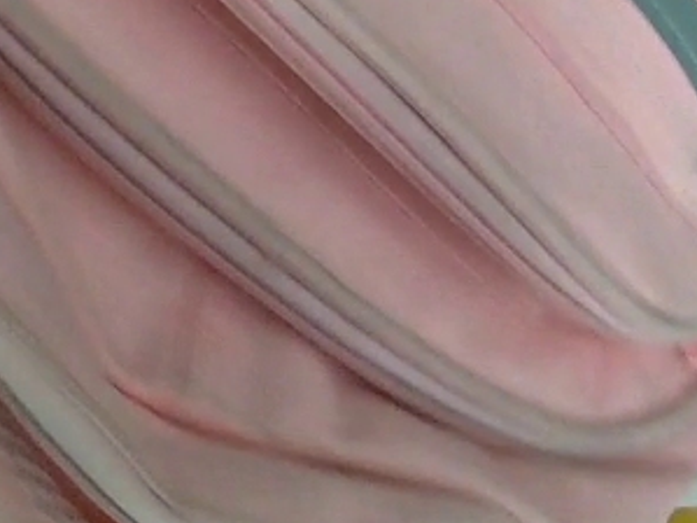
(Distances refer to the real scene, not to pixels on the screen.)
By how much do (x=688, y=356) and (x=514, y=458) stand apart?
0.05 meters

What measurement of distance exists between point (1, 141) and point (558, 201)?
0.313 ft

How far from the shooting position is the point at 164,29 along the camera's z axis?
0.436 ft

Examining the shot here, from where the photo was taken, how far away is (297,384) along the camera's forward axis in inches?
5.95

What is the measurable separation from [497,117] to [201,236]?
5.4 cm

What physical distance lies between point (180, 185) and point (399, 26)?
4.2 centimetres

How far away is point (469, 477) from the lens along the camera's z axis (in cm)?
16.5

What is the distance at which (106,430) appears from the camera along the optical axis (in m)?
0.12

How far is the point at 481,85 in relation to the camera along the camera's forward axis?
0.506 feet

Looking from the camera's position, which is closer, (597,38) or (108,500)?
(108,500)

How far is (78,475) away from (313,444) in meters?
0.04

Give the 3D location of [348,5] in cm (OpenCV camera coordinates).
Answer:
(0.0, -3.9, 13.9)

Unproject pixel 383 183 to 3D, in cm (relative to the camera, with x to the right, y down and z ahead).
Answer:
(0.5, -1.3, 15.6)

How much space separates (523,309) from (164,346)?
2.77 inches

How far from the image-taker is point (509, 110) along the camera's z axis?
15.8cm

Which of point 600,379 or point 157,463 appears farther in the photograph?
point 600,379

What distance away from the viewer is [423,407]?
16.5cm

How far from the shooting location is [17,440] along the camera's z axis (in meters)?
0.13

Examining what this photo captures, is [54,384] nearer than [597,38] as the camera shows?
Yes

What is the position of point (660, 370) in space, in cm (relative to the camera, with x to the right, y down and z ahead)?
(6.4, 2.2, 20.1)

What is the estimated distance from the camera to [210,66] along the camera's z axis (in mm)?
138
